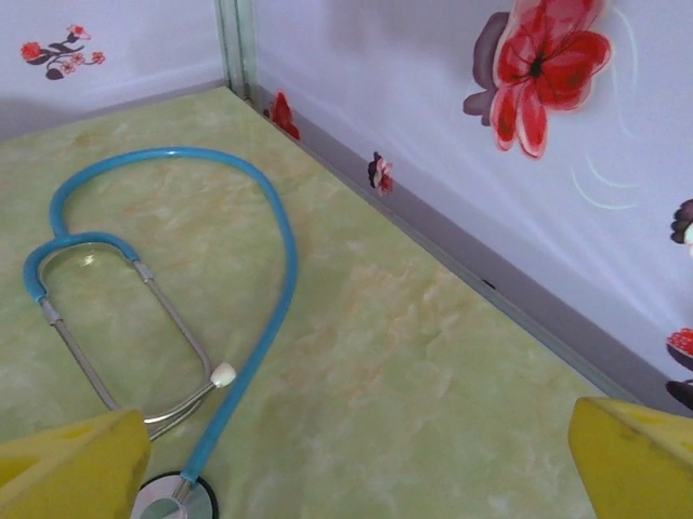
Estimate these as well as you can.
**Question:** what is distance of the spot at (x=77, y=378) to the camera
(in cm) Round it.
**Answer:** 24 centimetres

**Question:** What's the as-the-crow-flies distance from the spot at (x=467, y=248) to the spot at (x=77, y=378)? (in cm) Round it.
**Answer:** 31 centimetres

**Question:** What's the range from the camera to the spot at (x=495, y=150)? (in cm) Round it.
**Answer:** 32 centimetres

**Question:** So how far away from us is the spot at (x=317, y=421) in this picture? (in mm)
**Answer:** 235 millimetres

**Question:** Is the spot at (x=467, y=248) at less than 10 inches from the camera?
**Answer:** No

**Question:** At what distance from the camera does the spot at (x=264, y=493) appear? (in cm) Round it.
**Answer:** 21 centimetres

